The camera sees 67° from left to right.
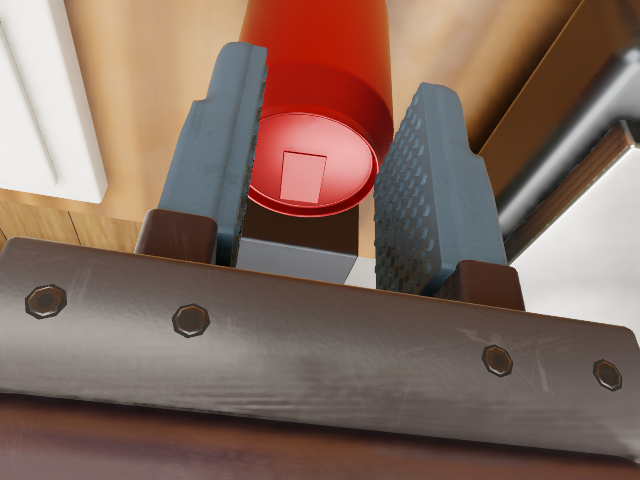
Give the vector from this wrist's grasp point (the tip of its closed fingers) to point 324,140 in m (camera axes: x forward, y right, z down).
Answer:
(0.023, -0.001, 0.000)

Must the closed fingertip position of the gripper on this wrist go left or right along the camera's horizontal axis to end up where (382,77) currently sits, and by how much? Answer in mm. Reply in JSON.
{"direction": "right", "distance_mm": 18}

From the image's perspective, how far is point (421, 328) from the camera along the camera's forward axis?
0.070 metres

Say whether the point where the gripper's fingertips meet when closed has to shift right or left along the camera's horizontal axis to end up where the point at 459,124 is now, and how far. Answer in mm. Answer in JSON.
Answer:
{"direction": "right", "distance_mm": 29}

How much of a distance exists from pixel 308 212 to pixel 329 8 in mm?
69

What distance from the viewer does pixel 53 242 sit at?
0.214ft

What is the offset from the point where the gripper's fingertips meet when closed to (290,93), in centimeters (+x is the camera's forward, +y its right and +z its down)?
(1.3, -1.1, -1.2)

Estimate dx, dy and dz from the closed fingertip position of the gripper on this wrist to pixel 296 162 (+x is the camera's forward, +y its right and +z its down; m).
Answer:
(0.030, -0.010, 0.006)

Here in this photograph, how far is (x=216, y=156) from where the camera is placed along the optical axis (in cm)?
8.7

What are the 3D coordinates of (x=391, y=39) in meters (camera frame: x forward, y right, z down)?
(0.221, 0.033, -0.092)

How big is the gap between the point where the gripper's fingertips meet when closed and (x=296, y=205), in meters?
0.055

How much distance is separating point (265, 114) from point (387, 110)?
0.133 feet

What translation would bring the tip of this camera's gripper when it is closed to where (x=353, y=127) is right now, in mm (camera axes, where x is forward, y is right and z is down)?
(14, 8, -2)

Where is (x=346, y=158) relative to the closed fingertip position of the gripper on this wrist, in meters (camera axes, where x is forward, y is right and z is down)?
(0.029, 0.006, 0.004)

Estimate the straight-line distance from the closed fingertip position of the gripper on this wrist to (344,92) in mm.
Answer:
21

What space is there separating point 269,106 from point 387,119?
3.9cm

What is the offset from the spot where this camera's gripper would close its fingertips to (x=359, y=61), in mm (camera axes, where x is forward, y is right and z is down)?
(23, 10, -25)

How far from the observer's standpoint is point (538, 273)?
228 millimetres

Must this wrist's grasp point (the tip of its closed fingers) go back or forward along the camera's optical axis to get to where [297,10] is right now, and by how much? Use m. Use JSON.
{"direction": "forward", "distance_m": 0.031}

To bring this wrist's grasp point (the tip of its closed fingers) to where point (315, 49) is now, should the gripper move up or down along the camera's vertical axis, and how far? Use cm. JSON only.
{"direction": "up", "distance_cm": 2.7}
